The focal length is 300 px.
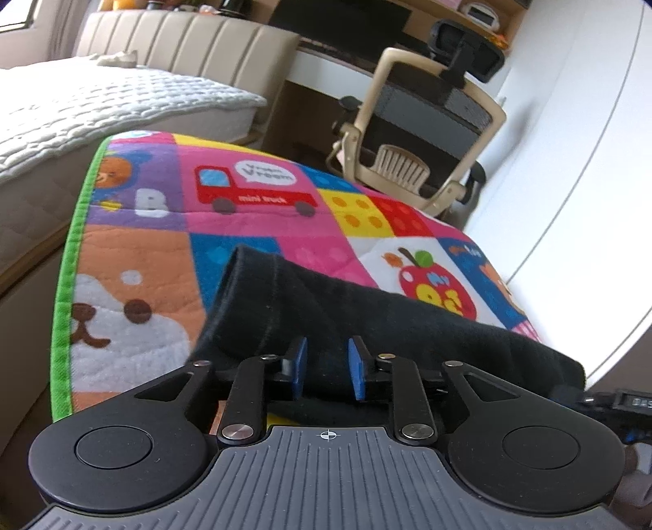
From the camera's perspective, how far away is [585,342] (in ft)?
1.228

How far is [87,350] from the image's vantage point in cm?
13.5

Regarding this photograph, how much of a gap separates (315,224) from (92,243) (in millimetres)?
246

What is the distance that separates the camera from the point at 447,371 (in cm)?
8.9

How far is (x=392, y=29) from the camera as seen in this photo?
1.176 m

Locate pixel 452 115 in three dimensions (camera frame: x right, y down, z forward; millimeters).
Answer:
(408, -497, 849)

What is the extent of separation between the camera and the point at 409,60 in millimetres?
744

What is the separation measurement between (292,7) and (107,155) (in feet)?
4.908

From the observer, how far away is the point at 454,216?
1141 millimetres

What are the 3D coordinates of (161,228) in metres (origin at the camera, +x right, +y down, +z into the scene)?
(-0.149, -0.037, 0.246)

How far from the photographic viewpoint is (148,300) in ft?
0.623

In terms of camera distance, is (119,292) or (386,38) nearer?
(119,292)

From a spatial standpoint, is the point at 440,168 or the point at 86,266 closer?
the point at 86,266

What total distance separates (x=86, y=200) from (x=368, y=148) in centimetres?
93.2

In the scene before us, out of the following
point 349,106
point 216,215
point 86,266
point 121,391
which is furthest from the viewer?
point 349,106

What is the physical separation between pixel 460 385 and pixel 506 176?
3.276 feet

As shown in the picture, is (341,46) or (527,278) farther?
(341,46)

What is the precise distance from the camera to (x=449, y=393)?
0.269 ft

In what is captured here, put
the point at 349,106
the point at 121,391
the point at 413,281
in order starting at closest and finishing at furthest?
the point at 121,391, the point at 413,281, the point at 349,106

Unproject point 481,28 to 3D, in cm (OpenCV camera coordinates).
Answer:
(77.4, -120.2, 102.7)

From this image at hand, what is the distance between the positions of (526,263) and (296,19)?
1525 mm

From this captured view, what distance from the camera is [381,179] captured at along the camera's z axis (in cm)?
98.5

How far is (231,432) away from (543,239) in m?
0.756
